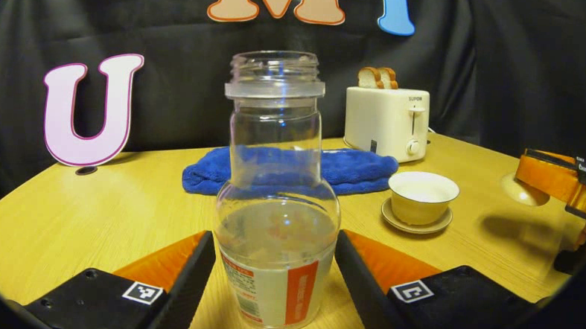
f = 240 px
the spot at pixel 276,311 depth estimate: 106mm
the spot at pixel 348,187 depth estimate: 332mm
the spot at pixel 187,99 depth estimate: 488mm
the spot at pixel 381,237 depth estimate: 235mm
